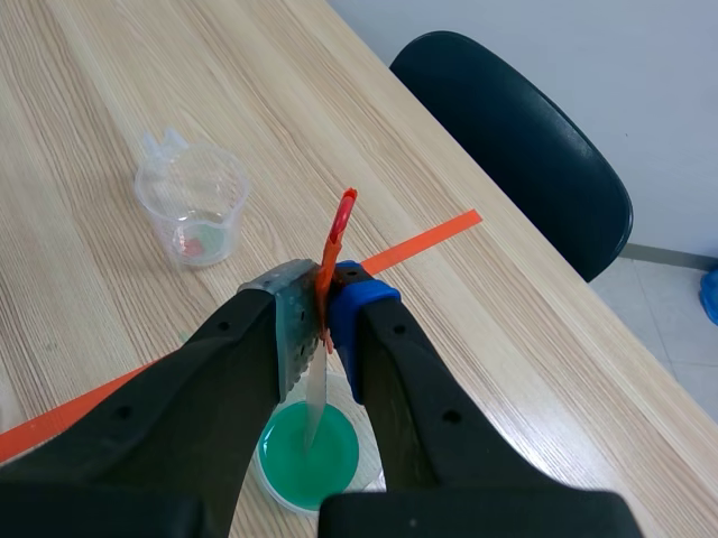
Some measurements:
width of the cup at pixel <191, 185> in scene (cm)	8.9
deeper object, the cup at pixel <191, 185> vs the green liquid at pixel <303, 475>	cup
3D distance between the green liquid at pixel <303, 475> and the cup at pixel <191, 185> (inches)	12.5
